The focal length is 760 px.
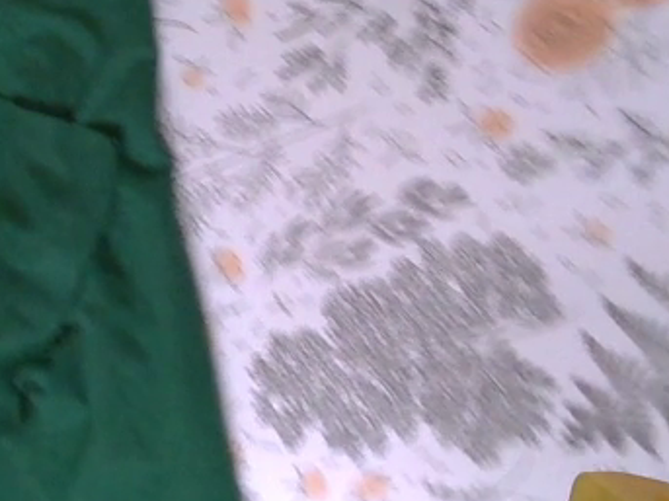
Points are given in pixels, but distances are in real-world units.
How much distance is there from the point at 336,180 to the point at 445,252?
6.3 cm

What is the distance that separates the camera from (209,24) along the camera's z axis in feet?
1.262

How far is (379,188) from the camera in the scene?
1.222ft

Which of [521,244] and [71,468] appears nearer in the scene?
[521,244]

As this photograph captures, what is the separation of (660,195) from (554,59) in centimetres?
7.6

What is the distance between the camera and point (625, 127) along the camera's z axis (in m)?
0.351

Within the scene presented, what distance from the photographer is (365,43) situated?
370 mm

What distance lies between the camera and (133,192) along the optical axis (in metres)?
0.387

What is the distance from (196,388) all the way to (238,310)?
1.81 inches

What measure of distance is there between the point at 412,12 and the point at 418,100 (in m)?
0.042

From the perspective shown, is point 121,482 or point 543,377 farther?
point 121,482

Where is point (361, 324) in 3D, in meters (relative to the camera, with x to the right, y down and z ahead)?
(0.012, 0.036, 0.377)

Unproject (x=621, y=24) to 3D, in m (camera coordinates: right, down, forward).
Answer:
(0.126, -0.101, 0.349)

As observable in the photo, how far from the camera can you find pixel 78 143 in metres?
0.390

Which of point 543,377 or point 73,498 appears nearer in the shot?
point 543,377

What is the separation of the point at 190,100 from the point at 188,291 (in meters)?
0.099

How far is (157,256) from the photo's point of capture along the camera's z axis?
0.387 metres

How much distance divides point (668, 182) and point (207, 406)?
0.790 feet

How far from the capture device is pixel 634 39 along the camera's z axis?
348mm

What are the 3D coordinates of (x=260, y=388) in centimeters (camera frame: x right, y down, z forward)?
(-3.8, 7.0, 38.8)

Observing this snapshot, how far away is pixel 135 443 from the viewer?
396 mm
